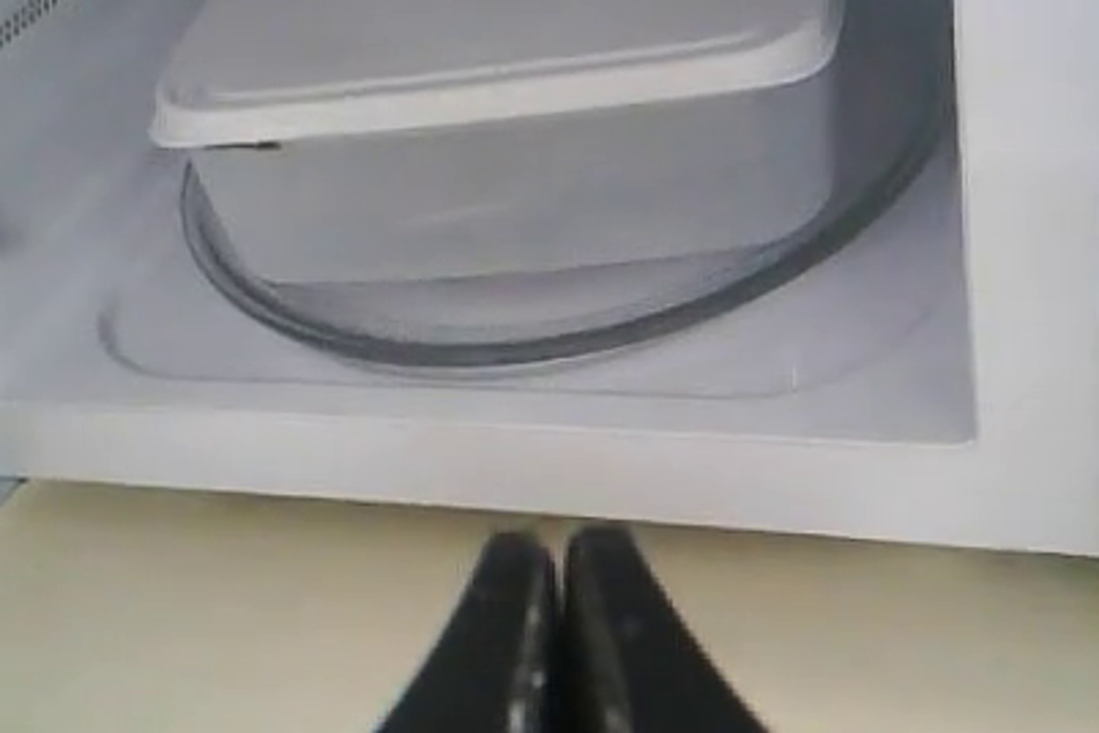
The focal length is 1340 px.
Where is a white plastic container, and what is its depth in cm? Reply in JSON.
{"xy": [537, 75], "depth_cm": 32.5}
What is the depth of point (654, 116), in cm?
34.2
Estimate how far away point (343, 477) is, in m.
0.37
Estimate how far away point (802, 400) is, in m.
0.33
